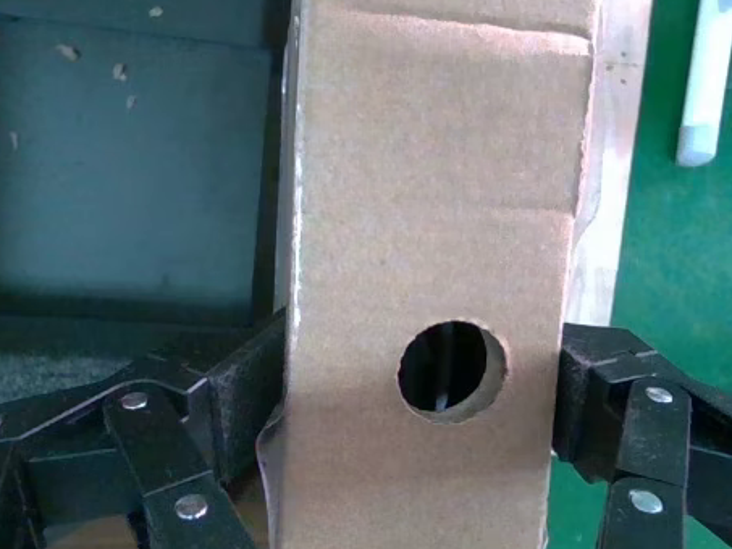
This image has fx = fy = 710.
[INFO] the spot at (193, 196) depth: 43.9 cm
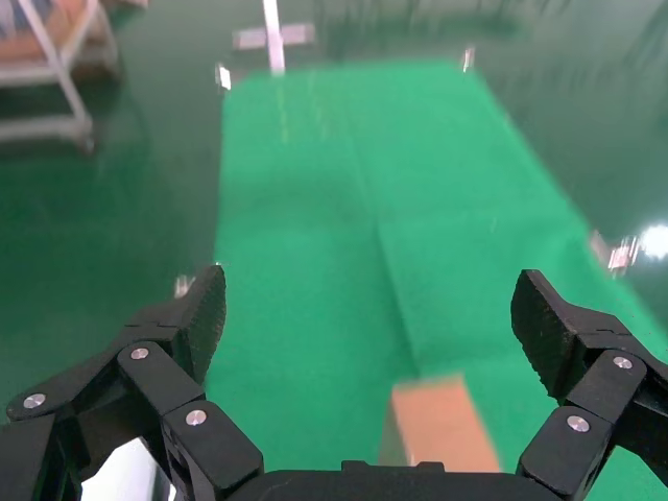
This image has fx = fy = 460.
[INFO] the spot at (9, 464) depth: 7.3 cm
